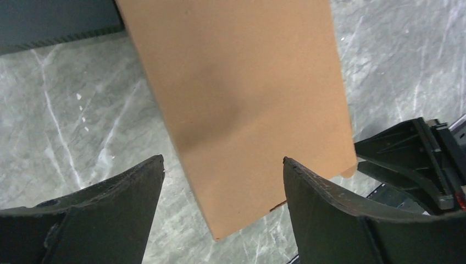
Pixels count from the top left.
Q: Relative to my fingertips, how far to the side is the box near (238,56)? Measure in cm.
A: My estimate is 1.0 centimeters to the right.
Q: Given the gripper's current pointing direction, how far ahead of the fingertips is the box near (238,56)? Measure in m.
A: Still 0.093 meters.
